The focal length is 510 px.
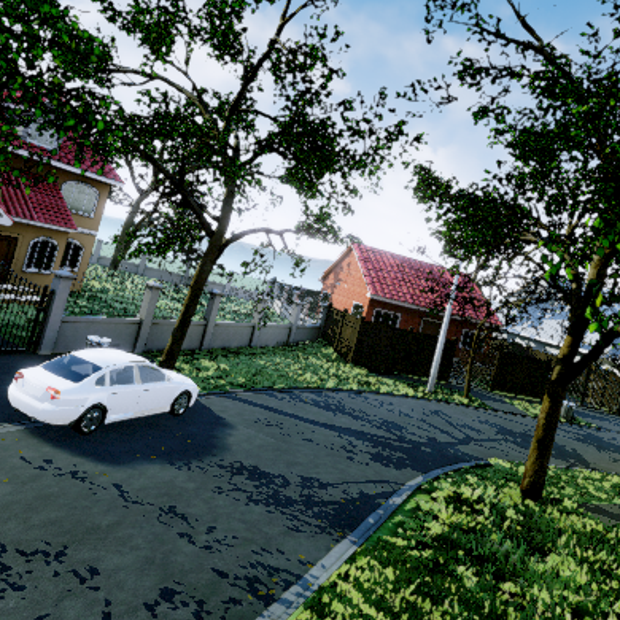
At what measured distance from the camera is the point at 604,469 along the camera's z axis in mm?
18908

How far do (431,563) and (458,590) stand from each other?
1.13m

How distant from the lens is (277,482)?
37.3 ft

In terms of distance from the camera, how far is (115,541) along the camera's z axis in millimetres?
8135

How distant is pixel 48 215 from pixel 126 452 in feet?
55.2

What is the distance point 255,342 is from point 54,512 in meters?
17.7

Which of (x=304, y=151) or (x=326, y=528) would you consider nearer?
(x=326, y=528)

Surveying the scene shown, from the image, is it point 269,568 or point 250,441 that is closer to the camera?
point 269,568

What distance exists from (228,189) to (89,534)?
1204 centimetres

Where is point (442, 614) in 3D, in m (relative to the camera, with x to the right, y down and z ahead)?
(1.99, 4.39, 7.94)

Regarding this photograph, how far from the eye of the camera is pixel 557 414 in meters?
12.9

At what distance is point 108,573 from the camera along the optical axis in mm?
7434

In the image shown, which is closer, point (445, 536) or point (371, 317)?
point (445, 536)

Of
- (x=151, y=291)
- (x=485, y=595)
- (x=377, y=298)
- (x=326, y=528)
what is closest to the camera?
(x=485, y=595)

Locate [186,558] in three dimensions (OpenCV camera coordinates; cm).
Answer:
(-174, 354, 810)

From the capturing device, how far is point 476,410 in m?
24.0

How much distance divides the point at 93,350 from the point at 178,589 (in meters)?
6.76

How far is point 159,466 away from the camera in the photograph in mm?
10839

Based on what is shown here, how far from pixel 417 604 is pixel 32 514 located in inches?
230

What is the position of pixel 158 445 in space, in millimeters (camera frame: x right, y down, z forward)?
(-3222, 2850, 11818)

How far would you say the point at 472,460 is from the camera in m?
16.3

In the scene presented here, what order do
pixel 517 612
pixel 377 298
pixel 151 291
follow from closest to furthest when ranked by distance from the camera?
pixel 517 612
pixel 151 291
pixel 377 298

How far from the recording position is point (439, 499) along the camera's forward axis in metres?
12.1
